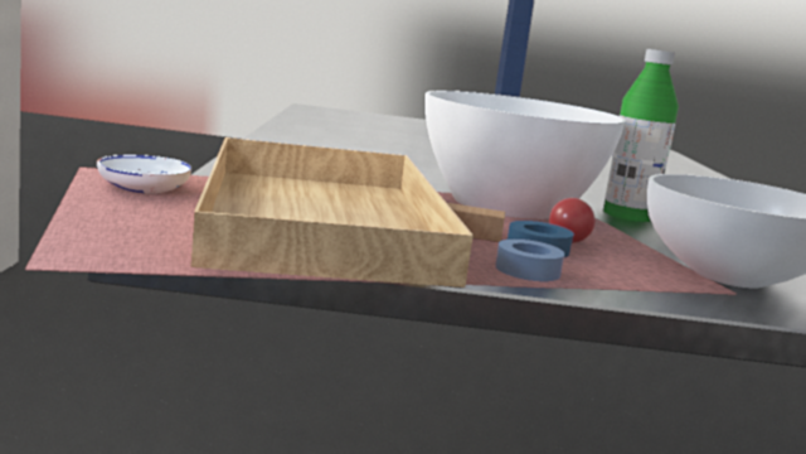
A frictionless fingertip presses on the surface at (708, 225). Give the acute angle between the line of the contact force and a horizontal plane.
Approx. 12 deg
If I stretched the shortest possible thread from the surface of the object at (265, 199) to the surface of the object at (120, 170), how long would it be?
Approx. 2.5 centimetres
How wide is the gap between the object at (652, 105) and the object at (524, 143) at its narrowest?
Approx. 0.9 centimetres
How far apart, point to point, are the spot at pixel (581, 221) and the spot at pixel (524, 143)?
Approx. 9.9 centimetres
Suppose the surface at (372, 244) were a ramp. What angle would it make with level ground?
Approx. 90 deg
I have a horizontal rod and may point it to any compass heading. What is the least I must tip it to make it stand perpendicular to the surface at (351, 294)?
Approx. 0 deg
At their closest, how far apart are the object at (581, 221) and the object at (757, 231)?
Approx. 5.0 centimetres
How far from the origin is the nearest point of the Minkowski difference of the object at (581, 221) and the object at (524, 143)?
Approx. 4.1 centimetres
